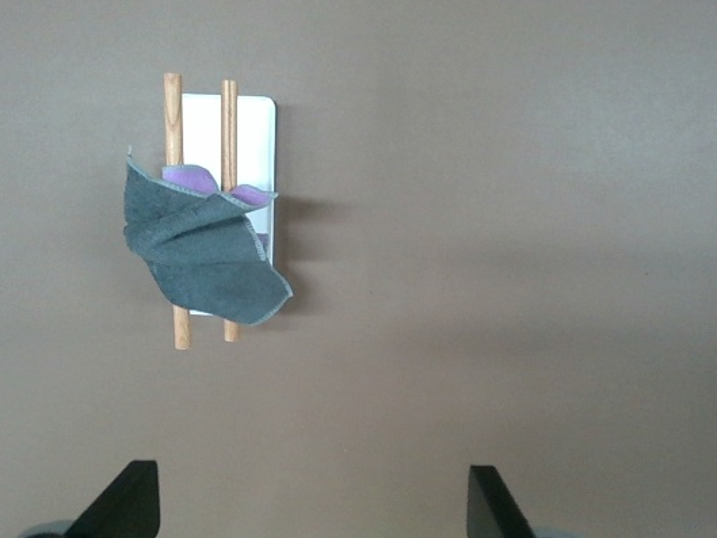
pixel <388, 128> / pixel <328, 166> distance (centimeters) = 7.5
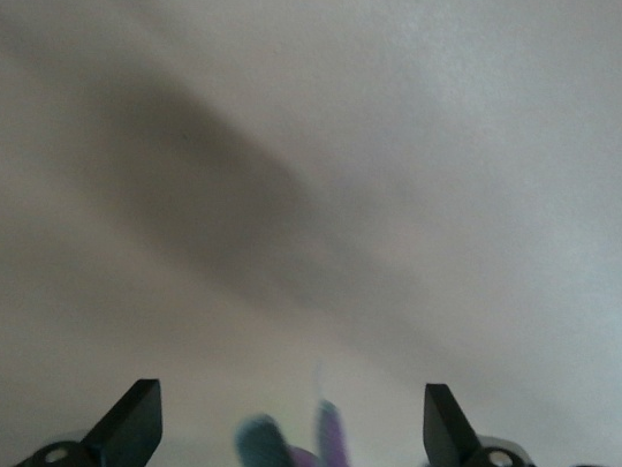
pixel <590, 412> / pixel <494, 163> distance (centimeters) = 56.0
